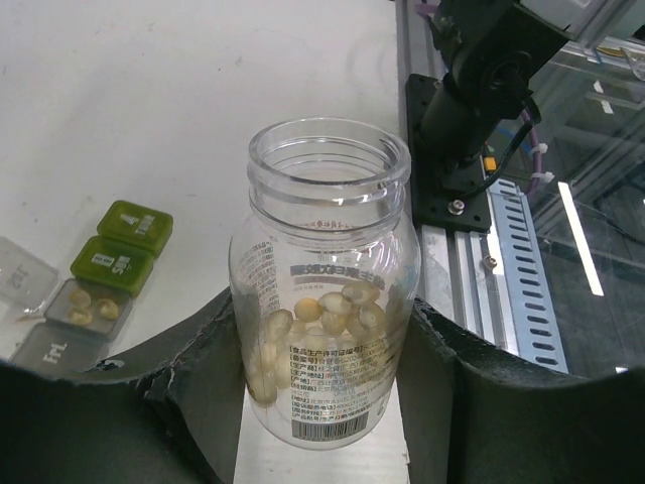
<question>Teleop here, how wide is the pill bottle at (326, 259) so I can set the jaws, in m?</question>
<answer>Around 0.047 metres</answer>
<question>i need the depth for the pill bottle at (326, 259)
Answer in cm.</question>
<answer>Around 8.6 centimetres</answer>
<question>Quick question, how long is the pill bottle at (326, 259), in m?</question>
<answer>Around 0.096 metres</answer>
